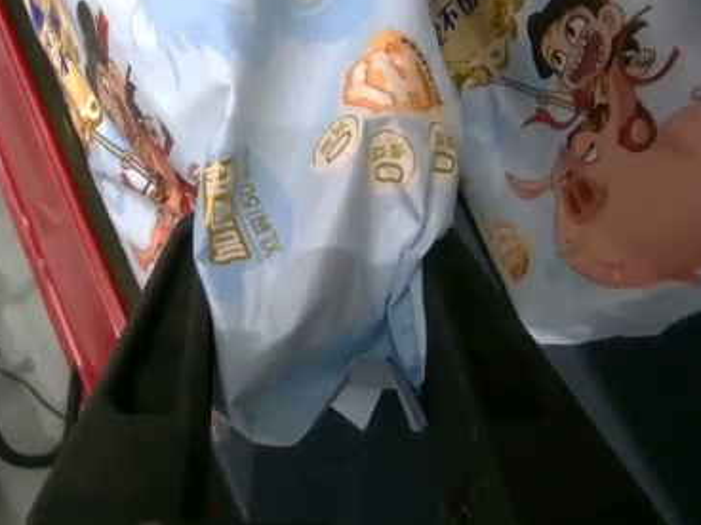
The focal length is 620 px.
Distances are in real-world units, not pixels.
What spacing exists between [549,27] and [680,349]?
0.447ft

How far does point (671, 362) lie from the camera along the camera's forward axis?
0.240 metres

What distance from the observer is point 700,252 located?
0.151 metres

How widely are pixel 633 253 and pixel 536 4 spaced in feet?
0.220

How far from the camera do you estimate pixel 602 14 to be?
15.1 cm

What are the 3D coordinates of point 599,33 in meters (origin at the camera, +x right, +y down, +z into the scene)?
(0.057, -0.054, 0.154)

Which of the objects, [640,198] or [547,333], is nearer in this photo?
[640,198]

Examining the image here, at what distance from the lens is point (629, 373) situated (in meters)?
0.236

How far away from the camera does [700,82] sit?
0.142 m

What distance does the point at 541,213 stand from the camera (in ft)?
0.624

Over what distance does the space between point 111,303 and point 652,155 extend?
0.526ft

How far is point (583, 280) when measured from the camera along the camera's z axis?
0.608 ft

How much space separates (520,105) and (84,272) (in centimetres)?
14.9

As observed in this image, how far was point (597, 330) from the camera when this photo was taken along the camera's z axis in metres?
0.217

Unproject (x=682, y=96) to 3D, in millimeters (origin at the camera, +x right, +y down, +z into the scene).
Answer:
(71, -36, 146)

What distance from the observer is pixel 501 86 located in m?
0.183

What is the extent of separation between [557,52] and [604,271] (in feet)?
0.192

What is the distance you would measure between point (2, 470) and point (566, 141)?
1084 mm

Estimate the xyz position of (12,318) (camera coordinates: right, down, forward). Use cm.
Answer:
(-60.3, 10.2, 103.0)
